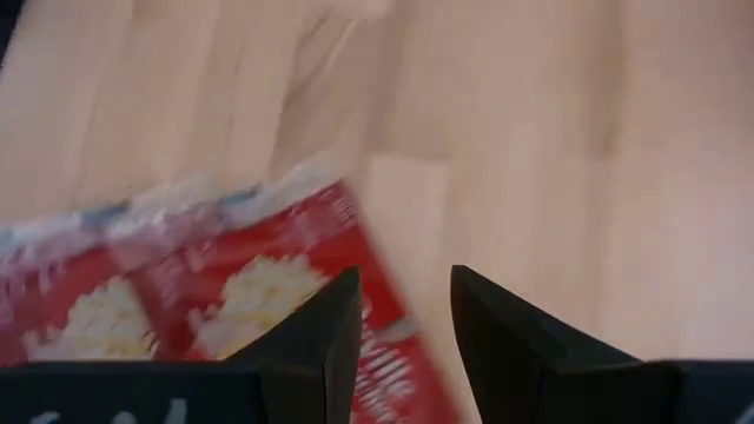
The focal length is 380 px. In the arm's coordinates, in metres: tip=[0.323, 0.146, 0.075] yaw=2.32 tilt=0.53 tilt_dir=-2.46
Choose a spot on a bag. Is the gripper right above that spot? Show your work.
Bag: at (236, 293)
Spot straight below the gripper: (390, 280)
Error right in the picture ≈ -0.072 m
Error up in the picture ≈ -0.007 m
Picture right, in the arm's axes = (cos(yaw), sin(yaw)) = (cos(2.32), sin(2.32)) = (-0.681, 0.732)
Picture up, in the arm's axes = (-sin(yaw), cos(yaw)) = (-0.732, -0.681)
Move = error right × picture right + error up × picture up = -0.072 × (-0.681, 0.732) + (-0.007) × (-0.732, -0.681) = (0.054, -0.048) m
Goal = tip + move = (0.323, 0.146) + (0.054, -0.048) = (0.377, 0.098) m
Distance to move = √(0.054² + (-0.048)²) = 0.072 m
Lined up (within 0.02 m)? 0.072 ≥ 0.02, so no
